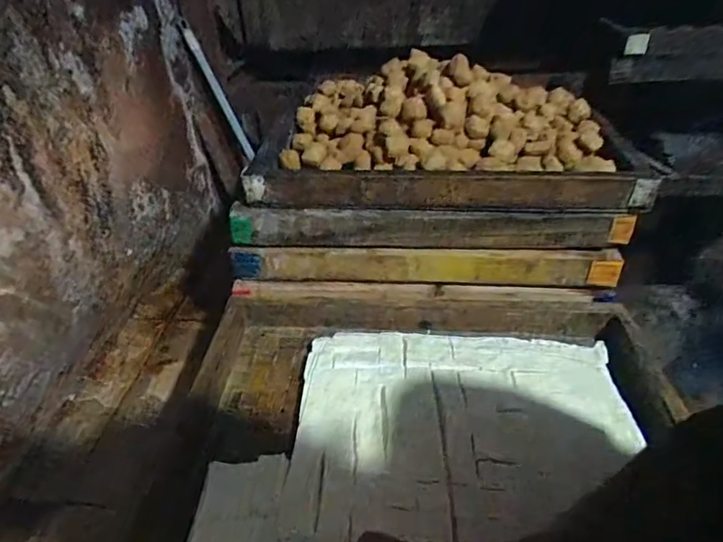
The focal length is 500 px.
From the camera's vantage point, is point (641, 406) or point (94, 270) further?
point (94, 270)

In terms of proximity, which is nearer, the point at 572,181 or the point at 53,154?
the point at 572,181

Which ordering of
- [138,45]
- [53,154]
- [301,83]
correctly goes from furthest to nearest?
[301,83], [138,45], [53,154]

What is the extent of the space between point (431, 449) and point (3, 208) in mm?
710

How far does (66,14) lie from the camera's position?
0.921 meters

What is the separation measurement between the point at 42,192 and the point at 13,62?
20.4 centimetres

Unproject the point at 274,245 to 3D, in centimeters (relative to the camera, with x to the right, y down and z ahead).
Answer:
(-13.6, -4.0, 78.3)

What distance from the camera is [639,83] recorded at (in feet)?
4.393

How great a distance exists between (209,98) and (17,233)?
0.828 m

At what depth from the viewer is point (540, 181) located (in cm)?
72.9

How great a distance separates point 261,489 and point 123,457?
33.2cm

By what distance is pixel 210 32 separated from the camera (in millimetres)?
1665

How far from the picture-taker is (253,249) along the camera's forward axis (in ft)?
2.580

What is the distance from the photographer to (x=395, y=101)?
35.73 inches

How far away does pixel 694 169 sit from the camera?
1.506m

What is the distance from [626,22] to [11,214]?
6.164 feet

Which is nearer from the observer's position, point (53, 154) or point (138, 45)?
point (53, 154)

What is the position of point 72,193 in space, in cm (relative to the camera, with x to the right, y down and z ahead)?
(-52.5, -14.1, 90.4)

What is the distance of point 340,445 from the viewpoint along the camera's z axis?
23.12 inches

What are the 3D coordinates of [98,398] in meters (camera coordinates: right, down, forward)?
(-0.453, 0.219, 0.857)

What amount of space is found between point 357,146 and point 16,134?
1.783 feet

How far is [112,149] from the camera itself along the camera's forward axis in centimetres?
103.6

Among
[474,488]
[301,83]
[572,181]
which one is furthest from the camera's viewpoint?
[301,83]
